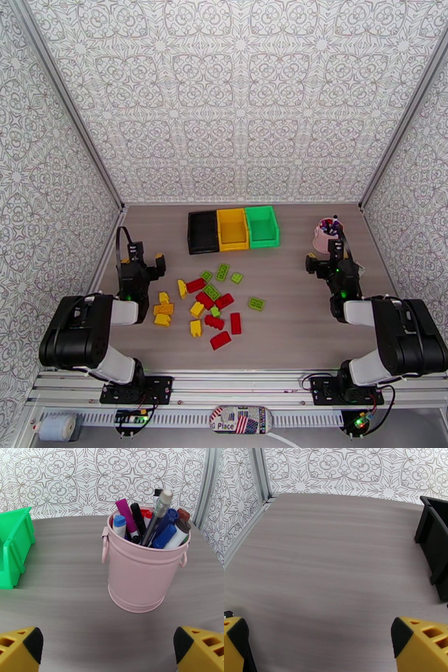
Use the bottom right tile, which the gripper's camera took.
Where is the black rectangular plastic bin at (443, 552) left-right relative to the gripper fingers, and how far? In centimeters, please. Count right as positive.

17.2

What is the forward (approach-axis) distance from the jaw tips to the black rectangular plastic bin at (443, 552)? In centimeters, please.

9.4

